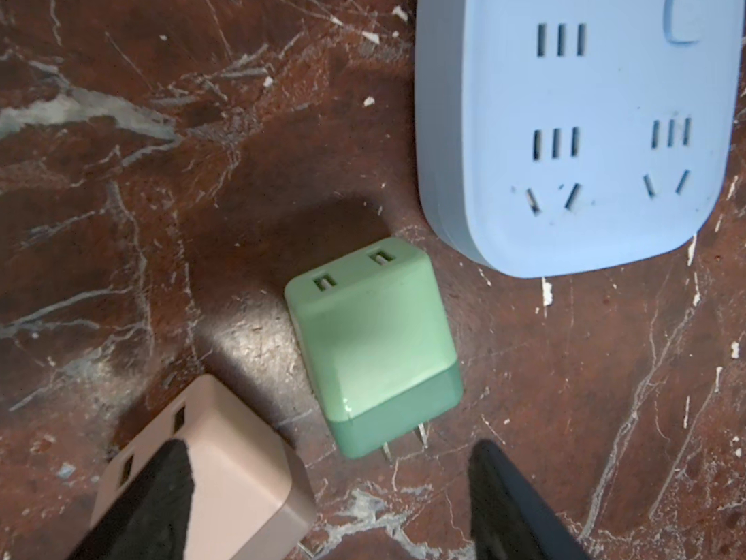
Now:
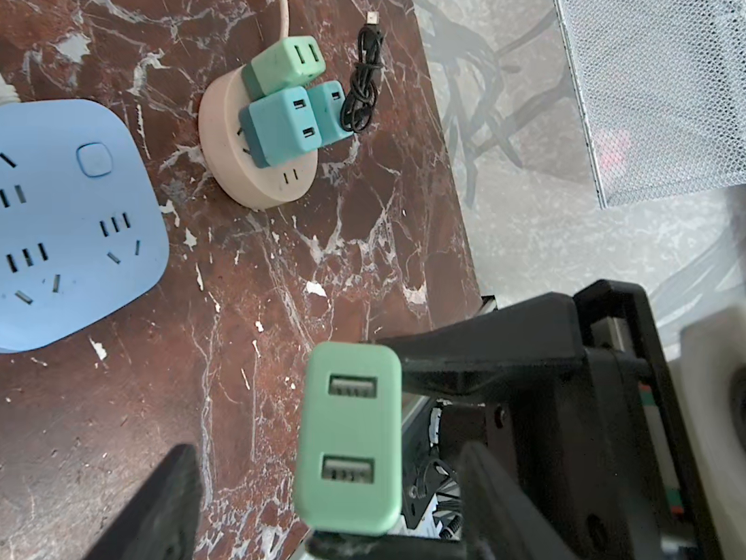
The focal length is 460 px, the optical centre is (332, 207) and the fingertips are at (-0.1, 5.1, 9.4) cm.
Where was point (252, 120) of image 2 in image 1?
out of view
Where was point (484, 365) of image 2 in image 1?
out of view
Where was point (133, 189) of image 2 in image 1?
[713, 82]
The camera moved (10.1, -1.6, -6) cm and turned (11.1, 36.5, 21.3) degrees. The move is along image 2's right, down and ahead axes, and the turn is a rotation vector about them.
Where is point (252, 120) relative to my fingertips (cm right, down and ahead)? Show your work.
Match in image 1: out of view, so can't triangulate
Estimated depth ≈ 31.0 cm
Right of the camera ≈ -5.4 cm
Down from the camera ≈ -5.4 cm
Offset = (right, down, depth) − fingertips = (-5.4, -5.4, 31.0) − (-0.1, 5.1, 9.4) = (-5.3, -10.5, 21.6) cm
Between the fingers? no
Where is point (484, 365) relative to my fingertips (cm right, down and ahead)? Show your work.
Match in image 1: out of view, so can't triangulate
Estimated depth ≈ 13.9 cm
Right of the camera ≈ 4.6 cm
Down from the camera ≈ 4.5 cm
Offset = (right, down, depth) − fingertips = (4.6, 4.5, 13.9) − (-0.1, 5.1, 9.4) = (4.7, -0.6, 4.5) cm
Between the fingers? no
